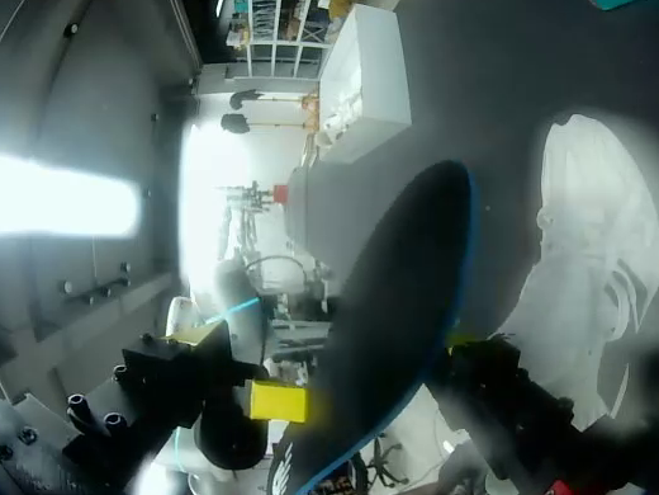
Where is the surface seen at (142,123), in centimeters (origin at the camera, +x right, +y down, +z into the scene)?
(-299.1, -191.5, 316.8)

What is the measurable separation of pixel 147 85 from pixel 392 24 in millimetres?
4464

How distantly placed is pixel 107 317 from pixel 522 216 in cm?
373.2

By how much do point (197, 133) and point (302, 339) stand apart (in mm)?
4217

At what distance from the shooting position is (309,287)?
12.766ft

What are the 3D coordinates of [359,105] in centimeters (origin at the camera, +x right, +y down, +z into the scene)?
(5.3, -24.6, 42.1)

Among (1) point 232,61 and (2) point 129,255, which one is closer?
(2) point 129,255

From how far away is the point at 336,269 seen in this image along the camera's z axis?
1046mm

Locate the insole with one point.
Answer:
(397, 301)

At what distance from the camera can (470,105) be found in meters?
0.281

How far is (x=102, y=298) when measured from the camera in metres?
2.383

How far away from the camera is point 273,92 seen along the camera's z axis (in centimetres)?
442.5

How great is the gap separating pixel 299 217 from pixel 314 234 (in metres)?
0.700

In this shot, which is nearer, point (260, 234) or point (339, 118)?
point (339, 118)

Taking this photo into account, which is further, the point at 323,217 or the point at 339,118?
the point at 323,217

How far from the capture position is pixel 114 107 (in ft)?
7.622

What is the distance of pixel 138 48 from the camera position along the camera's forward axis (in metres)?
2.263

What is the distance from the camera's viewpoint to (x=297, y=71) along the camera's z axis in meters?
4.329
